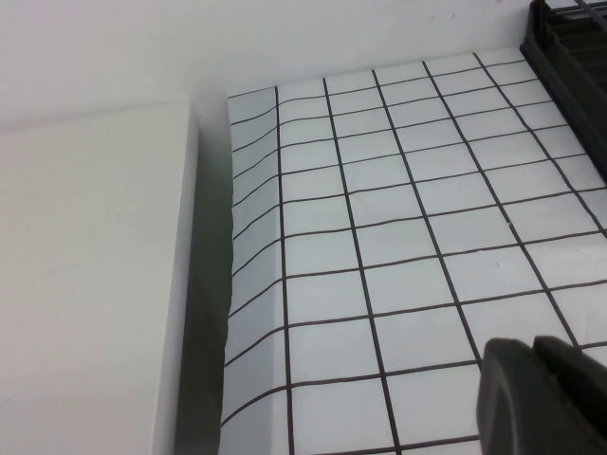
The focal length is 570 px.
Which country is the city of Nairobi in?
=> Kenya
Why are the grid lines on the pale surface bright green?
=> The grid lines are black, not bright green.
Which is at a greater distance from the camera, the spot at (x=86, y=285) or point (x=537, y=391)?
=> the spot at (x=86, y=285)
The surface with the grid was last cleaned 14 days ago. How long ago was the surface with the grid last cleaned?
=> 14 days ago
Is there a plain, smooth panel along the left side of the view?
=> Yes, there is a plain, smooth panel on the left.
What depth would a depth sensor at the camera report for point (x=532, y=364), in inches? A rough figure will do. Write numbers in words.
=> four inches
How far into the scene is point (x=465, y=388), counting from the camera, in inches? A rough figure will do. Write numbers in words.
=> fourteen inches
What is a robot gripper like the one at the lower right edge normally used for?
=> Grasping and holding objects
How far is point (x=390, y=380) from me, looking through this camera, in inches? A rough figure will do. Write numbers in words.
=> fourteen inches
